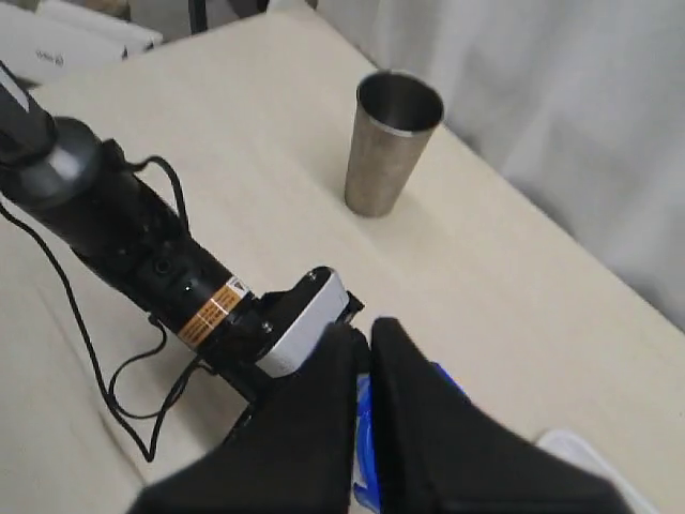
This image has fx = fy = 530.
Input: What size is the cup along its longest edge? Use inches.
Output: 6 inches
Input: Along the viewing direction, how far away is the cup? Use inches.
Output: 23 inches
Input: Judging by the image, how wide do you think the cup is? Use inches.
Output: 3 inches
